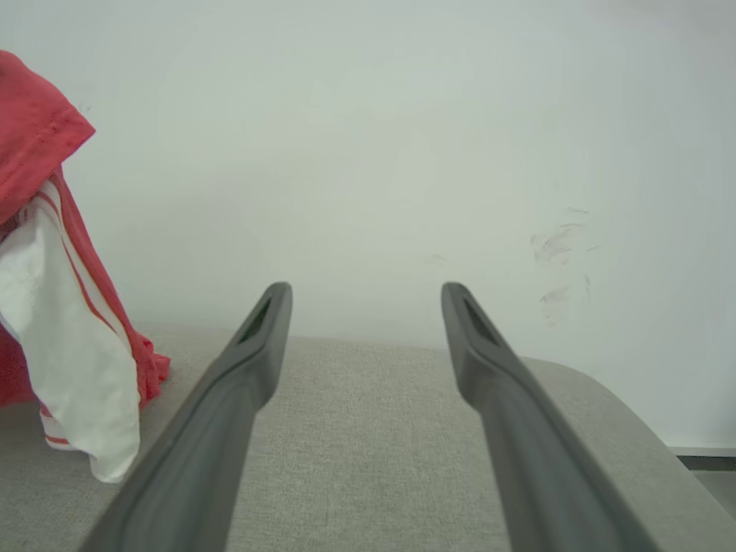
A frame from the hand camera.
> Who's closer to the camera, the spot at pixel [438, 56] or the spot at pixel [100, 495]?
The spot at pixel [100, 495]
> What is the depth separation between the spot at pixel [678, 524] and the spot at pixel [130, 301], the farther of the two? No need to be exact.
14 inches
> For this image, determine the depth of the white wall at [409, 154]. No need to be exact.
22 inches
